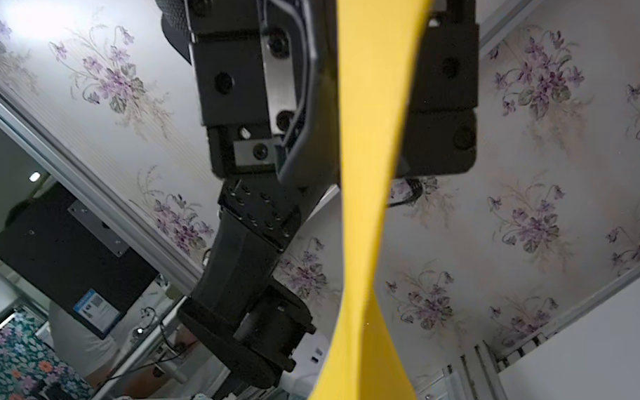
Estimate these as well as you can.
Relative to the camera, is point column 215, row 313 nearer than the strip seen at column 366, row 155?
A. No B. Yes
A
